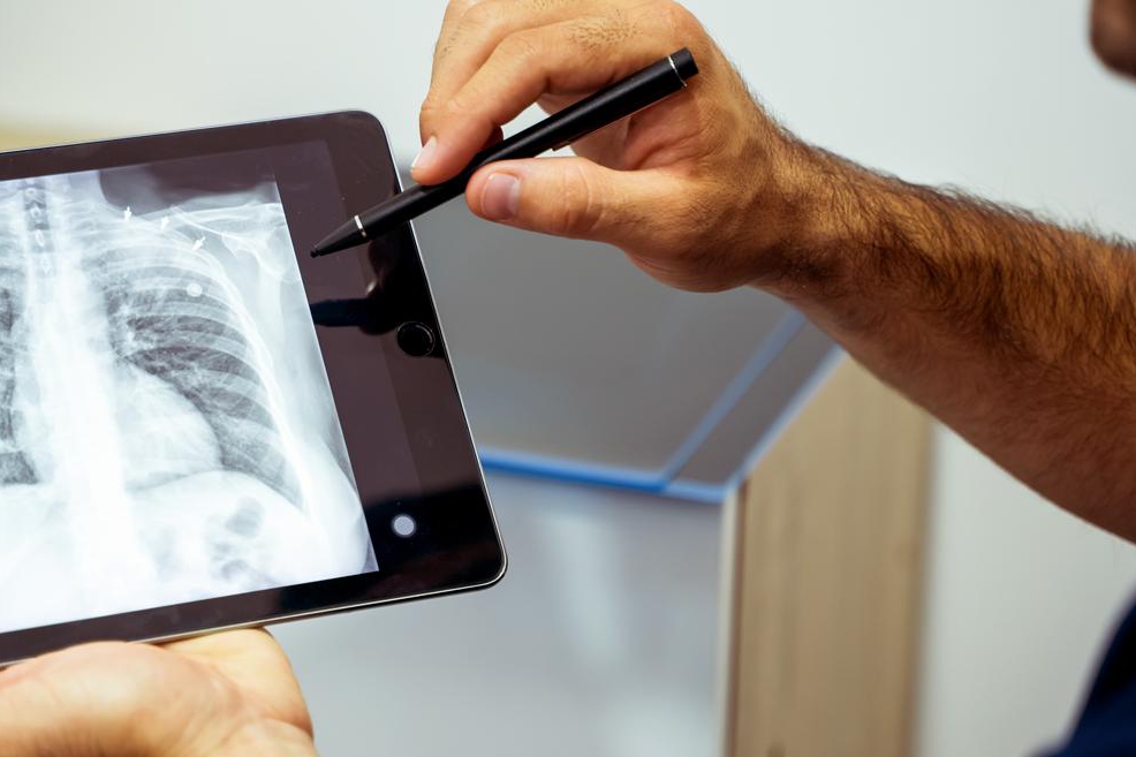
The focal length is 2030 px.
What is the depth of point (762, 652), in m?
0.759
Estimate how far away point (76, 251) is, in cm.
61.8
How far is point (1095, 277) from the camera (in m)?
0.714
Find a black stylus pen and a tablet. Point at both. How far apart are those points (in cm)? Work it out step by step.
Black stylus pen: pixel (521, 149), depth ≈ 62.2 cm
Tablet: pixel (54, 402), depth ≈ 60.0 cm
Gap in the image plane ≈ 16.1 cm
Depth gap = 62.2 - 60.0 = 2.2 cm
Straight-line distance = √(gap in the image plane² + depth gap²) = √(16.1² + 2.2²) = 16.2 cm
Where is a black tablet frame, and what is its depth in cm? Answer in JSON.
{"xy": [351, 348], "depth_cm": 61.6}
